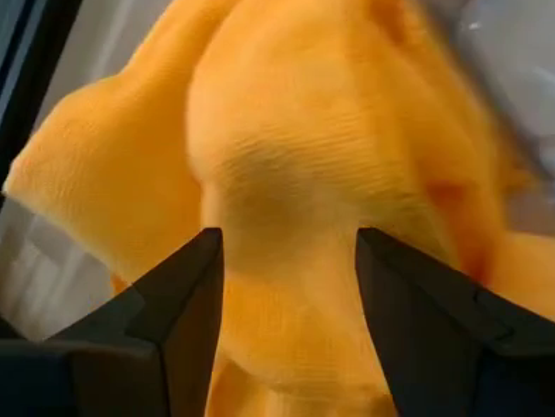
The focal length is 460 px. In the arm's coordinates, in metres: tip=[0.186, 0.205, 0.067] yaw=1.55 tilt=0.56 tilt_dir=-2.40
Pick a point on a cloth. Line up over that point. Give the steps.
Cloth: pixel (280, 214)
Spot straight below the gripper: (308, 241)
Error right in the image ≈ -0.007 m
Error up in the image ≈ 0.008 m
Image right, in the arm's axes = (cos(yaw), sin(yaw)) = (cos(1.55), sin(1.55)) = (0.021, 1.000)
Image up, in the arm's axes = (-sin(yaw), cos(yaw)) = (-1.000, 0.021)
Move = error right * image right + error up * image up = -0.007 * (0.021, 1.000) + 0.008 * (-1.000, 0.021) = (-0.008, -0.007) m
New position = tip + move = (0.186, 0.205) + (-0.008, -0.007) = (0.178, 0.198) m
Distance to move = sqrt((-0.008)^2 + (-0.007)^2) = 0.011 m
Lined up already (within 0.02 m)? 0.011 < 0.02, so yes
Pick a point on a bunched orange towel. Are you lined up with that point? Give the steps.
Bunched orange towel: pixel (287, 120)
Spot straight below the gripper: (308, 241)
Error right in the image ≈ -0.003 m
Error up in the image ≈ 0.031 m
Image right, in the arm's axes = (cos(yaw), sin(yaw)) = (cos(1.55), sin(1.55)) = (0.021, 1.000)
Image up, in the arm's axes = (-sin(yaw), cos(yaw)) = (-1.000, 0.021)
Move = error right * image right + error up * image up = -0.003 * (0.021, 1.000) + 0.031 * (-1.000, 0.021) = (-0.031, -0.002) m
New position = tip + move = (0.186, 0.205) + (-0.031, -0.002) = (0.155, 0.203) m
Distance to move = sqrt((-0.031)^2 + (-0.002)^2) = 0.031 m
Lined up (within 0.02 m)? 0.031 >= 0.02, so no
